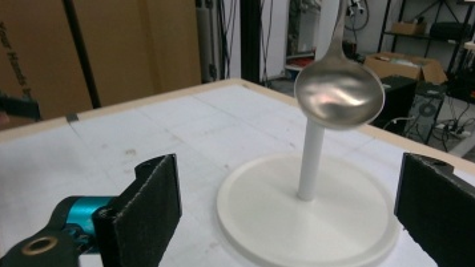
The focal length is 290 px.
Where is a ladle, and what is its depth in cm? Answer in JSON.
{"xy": [339, 89], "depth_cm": 22.6}
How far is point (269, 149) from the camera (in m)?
0.46
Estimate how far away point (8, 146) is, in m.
0.46
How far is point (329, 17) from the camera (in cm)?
24.0
